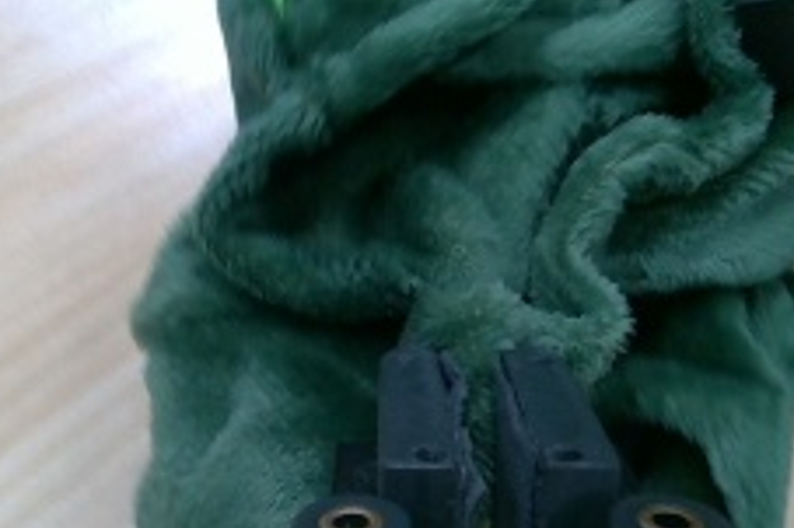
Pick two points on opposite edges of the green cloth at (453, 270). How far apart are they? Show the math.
Real size ≈ 12.5 cm
Opposite edges: (151, 276), (791, 265)
Apparent size = √((791 - 151)² + (276 - 265)²) = 640 px
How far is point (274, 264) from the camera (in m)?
0.121
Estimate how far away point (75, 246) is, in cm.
21.3
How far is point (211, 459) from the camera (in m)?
0.115
